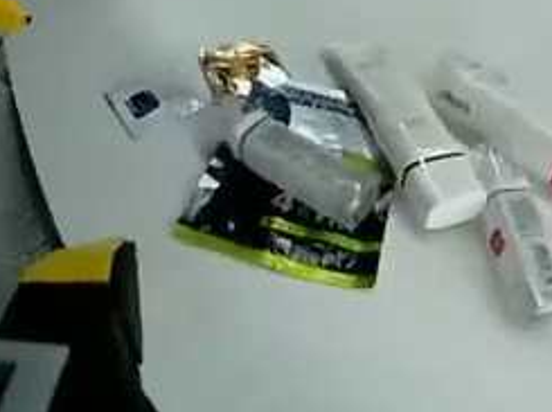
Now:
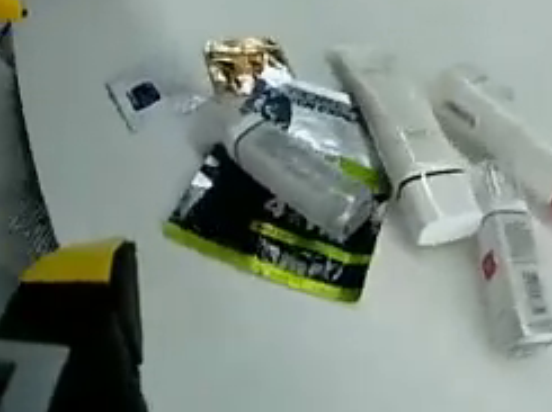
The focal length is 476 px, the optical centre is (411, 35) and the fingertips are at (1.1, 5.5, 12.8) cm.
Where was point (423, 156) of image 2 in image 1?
[423, 142]
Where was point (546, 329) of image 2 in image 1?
out of view
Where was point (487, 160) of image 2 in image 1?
[485, 144]
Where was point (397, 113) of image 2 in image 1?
[394, 104]
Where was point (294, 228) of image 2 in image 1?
[303, 221]
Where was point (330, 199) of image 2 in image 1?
[337, 189]
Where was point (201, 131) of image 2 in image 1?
[204, 133]
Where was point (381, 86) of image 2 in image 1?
[377, 80]
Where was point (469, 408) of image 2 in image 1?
[490, 383]
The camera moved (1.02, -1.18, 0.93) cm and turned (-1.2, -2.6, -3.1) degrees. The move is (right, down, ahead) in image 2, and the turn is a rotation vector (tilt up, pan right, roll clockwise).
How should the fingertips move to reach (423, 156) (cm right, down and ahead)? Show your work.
Same point in image 1: (423, 142)
Lens distortion: small
Without the rotation = (423, 142) rotated by (1.2, 2.6, 3.1) degrees = (439, 133)
Parallax in y = 133 − 156 = -23 px
Pixels from centre = 133 − 35 = 98 px
Depth = (focal length × move down − pixels from centre × move ahead) ÷ parallax = (476 × (-1.18) − 98 × 0.93) ÷ (-23) = (-561.68 − 91.14) ÷ (-23) = -652.82 ÷ (-23) = 28.4 cm
Right of the camera ≈ 0.8 cm
Down from the camera ≈ 7.4 cm
From the fingertips = (right, down, depth) − fingertips = (0.8, 7.4, 28.4) − (1.1, 5.5, 12.8) = (-0.3, 1.9, 15.6) cm
If I closed now, would that point be between the fingertips? no
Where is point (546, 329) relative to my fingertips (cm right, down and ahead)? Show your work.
Same point in image 1: out of view, so can't triangulate
Depth ≈ 19.5 cm
Right of the camera ≈ 6.7 cm
Down from the camera ≈ 14.5 cm
From the fingertips = (right, down, depth) − fingertips = (6.7, 14.5, 19.5) − (1.1, 5.5, 12.8) = (5.6, 9.0, 6.7) cm
If I closed now, would that point be between the fingertips? no
